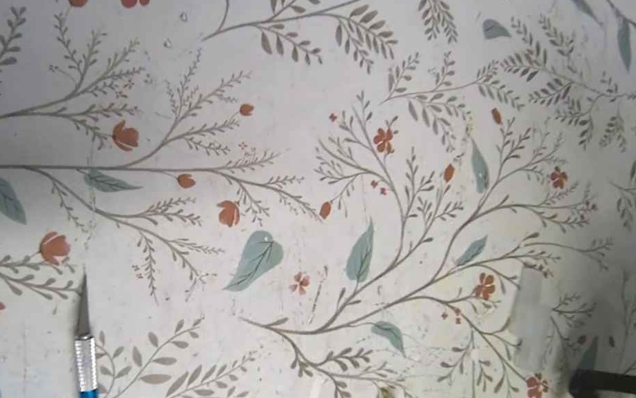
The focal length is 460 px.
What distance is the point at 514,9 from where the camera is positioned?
0.319 m

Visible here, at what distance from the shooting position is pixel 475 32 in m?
0.301

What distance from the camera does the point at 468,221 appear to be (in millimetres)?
289

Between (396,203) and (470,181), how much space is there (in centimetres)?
5.6

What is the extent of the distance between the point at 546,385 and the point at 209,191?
0.249 m

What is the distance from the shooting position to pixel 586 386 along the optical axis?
0.294 metres

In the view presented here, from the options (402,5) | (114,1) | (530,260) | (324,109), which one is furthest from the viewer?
(530,260)

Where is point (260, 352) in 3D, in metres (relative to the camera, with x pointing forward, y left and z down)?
(0.216, 0.029, 0.070)

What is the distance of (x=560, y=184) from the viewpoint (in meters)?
0.332

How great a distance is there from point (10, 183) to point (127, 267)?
0.181ft

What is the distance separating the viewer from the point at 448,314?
0.277 metres

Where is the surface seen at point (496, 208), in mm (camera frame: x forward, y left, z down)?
(301, -105, 8)

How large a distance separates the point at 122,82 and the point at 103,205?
0.050m

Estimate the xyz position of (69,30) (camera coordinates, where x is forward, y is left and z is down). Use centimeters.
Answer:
(18.6, 10.3, -6.5)

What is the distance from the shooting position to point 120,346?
18.3cm

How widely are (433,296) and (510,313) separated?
62 mm

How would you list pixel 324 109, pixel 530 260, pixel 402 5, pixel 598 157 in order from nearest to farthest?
pixel 324 109
pixel 402 5
pixel 530 260
pixel 598 157

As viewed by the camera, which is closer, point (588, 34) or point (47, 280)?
point (47, 280)

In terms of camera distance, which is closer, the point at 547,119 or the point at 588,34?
the point at 547,119

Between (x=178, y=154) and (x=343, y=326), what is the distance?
11.6 cm

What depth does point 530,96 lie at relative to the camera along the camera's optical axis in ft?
1.056

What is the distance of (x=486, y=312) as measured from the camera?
0.291 meters

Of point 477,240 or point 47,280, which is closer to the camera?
point 47,280
